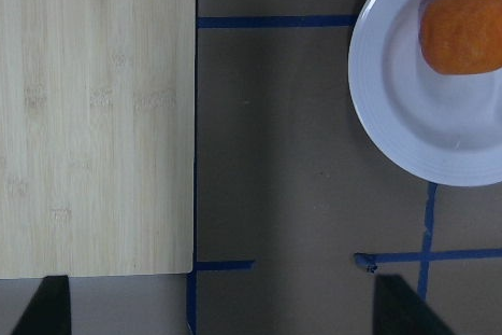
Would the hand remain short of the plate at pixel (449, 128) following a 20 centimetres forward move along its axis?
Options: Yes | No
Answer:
Yes
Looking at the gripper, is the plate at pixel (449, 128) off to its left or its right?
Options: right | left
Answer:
right
